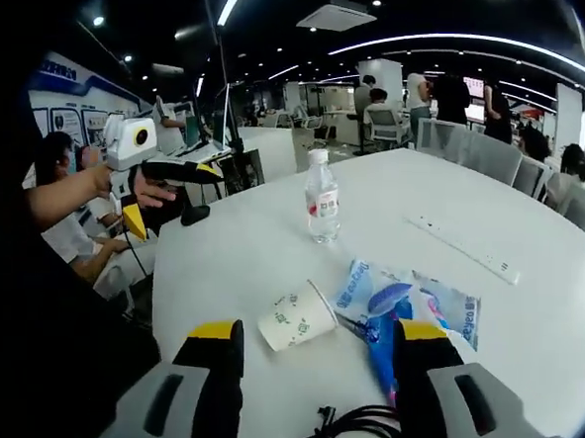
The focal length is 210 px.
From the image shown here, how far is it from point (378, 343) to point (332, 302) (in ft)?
0.315

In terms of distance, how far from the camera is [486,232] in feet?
1.119

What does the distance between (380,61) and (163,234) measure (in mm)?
5636

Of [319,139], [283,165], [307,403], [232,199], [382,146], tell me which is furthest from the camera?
[319,139]

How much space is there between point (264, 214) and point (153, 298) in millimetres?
355

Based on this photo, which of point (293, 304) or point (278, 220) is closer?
point (293, 304)

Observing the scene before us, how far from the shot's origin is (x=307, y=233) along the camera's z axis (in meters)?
0.456

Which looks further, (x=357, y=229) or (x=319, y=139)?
(x=319, y=139)

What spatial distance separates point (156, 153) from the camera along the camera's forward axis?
0.273 meters

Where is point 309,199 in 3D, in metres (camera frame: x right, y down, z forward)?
(0.029, -0.035, 0.367)

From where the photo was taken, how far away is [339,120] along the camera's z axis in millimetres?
4312

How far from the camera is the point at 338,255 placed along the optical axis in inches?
15.05

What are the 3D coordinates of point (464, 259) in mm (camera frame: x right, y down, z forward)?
(331, 75, 298)

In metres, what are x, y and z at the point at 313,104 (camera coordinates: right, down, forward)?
(0.493, -3.092, 5.005)

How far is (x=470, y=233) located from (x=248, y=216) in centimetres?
57.2

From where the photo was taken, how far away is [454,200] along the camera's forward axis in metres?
0.486

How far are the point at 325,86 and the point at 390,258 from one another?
5.658m

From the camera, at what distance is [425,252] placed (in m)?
0.341

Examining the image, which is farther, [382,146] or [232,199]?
[382,146]

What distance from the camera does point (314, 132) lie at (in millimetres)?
4726

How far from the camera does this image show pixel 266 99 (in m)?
5.128

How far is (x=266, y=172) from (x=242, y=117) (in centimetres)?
359.9

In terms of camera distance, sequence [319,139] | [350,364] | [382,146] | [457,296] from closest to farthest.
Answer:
[350,364] < [457,296] < [382,146] < [319,139]
